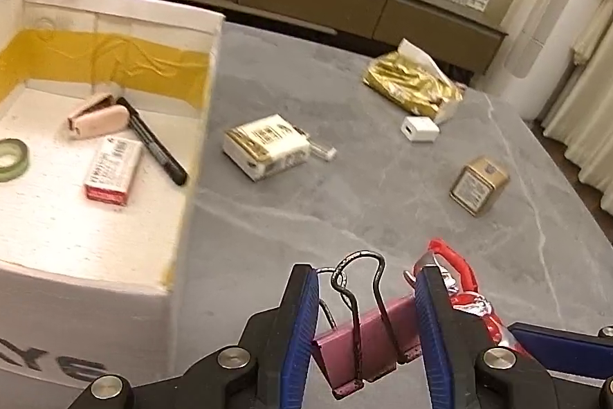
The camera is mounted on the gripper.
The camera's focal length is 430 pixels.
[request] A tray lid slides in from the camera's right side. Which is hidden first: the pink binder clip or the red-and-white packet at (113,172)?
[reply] the pink binder clip
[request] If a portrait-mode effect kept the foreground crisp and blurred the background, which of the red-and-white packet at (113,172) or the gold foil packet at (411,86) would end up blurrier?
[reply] the gold foil packet
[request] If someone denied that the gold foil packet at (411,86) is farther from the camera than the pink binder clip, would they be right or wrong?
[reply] wrong
